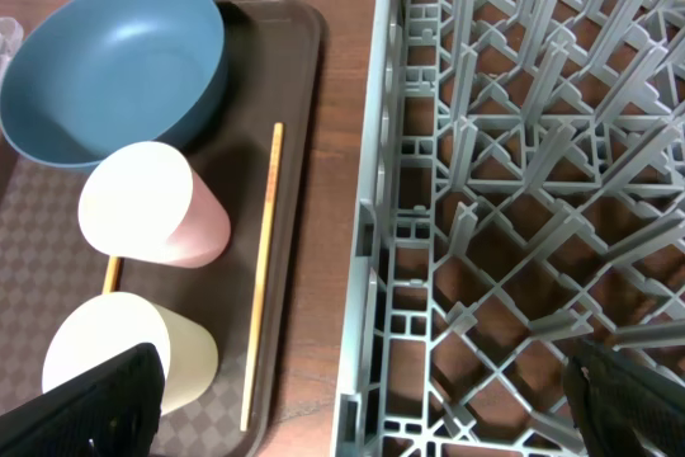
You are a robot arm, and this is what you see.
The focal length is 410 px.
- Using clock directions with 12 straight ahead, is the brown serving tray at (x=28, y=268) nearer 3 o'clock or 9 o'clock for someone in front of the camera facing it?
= 3 o'clock
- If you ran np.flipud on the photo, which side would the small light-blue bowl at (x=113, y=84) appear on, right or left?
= left
